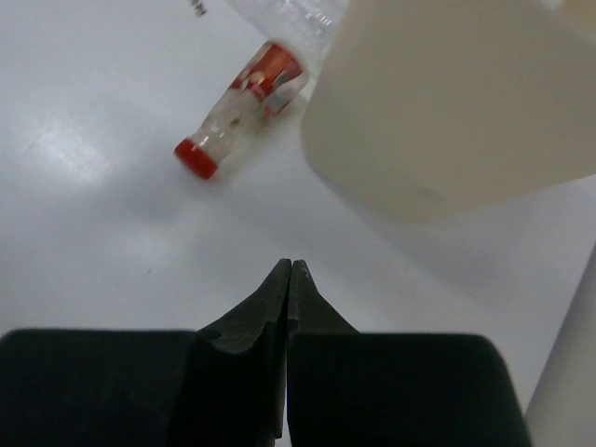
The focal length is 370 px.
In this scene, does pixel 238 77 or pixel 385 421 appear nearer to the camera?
pixel 385 421

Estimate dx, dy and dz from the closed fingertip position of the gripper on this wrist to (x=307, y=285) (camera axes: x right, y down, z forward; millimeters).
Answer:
(6, 0, -38)

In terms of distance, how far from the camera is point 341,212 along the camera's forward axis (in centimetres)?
38.7

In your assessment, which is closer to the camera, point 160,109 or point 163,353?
point 163,353

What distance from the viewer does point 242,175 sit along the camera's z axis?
0.370m

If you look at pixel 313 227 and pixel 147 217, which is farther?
pixel 313 227

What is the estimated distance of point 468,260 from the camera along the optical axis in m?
0.414

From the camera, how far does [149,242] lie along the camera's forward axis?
33.5 cm

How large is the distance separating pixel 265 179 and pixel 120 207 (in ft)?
0.456

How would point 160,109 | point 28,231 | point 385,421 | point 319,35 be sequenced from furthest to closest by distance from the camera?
point 319,35 > point 160,109 > point 28,231 > point 385,421

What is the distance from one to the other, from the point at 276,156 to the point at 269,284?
0.286 metres

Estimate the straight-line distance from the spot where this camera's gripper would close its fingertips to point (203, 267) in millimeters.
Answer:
214

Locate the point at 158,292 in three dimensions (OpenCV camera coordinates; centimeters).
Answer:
(-13.3, 6.5, 32.7)

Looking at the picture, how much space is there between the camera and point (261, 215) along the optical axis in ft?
1.199

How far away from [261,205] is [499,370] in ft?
1.125

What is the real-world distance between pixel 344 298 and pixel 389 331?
59 millimetres

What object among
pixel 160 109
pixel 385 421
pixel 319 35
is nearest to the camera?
pixel 385 421

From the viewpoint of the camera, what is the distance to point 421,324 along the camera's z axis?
0.383 metres

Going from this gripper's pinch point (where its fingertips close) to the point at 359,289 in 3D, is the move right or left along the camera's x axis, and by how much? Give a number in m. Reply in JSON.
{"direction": "right", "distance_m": 0.061}

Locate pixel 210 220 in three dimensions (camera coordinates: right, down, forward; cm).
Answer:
(-9.2, -0.1, 35.2)

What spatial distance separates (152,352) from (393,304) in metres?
0.371

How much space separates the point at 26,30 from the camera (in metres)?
0.348

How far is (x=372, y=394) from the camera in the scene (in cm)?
3.0

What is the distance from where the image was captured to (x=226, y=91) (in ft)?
1.148

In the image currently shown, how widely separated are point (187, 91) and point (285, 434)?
36.7cm

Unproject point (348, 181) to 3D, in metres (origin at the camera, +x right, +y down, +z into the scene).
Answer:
(0.045, -0.042, 0.387)

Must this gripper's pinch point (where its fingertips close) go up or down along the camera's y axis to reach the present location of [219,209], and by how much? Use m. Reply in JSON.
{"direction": "up", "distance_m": 0.030}
